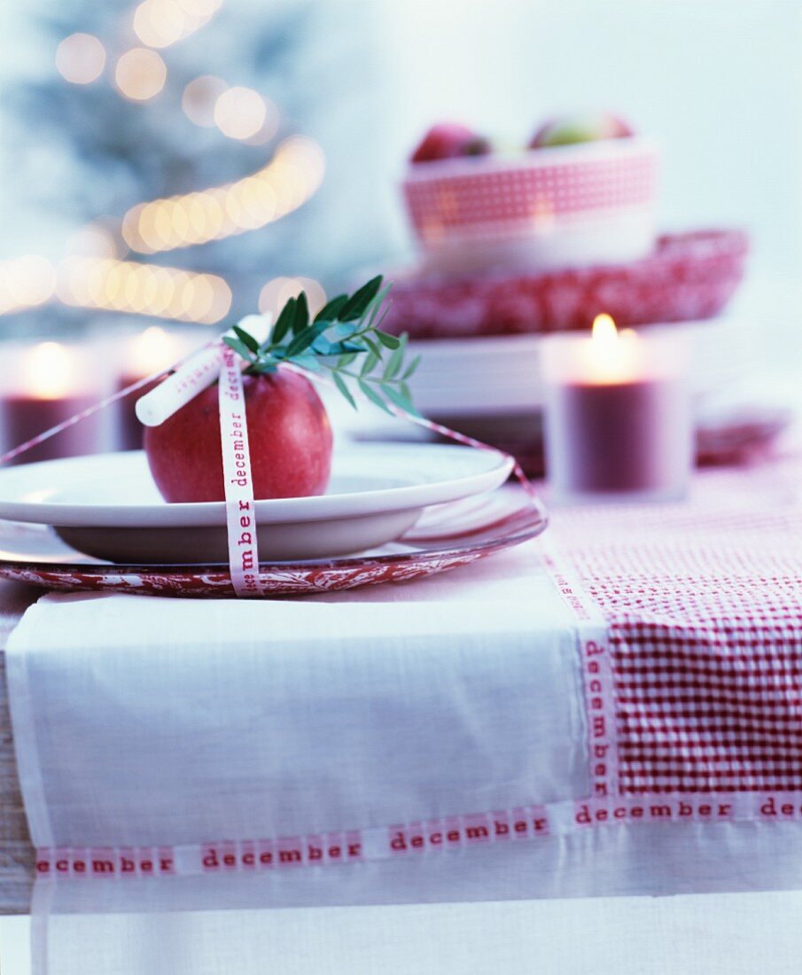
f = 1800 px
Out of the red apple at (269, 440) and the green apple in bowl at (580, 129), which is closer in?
The red apple.

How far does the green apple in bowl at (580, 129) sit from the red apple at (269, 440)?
16.1 in.

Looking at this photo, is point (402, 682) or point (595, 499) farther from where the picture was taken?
Point (595, 499).

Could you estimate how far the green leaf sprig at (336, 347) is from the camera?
33.0 in.

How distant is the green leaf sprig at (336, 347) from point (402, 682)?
6.9 in.

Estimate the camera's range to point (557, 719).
29.5 in.

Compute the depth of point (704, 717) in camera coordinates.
29.7 in.

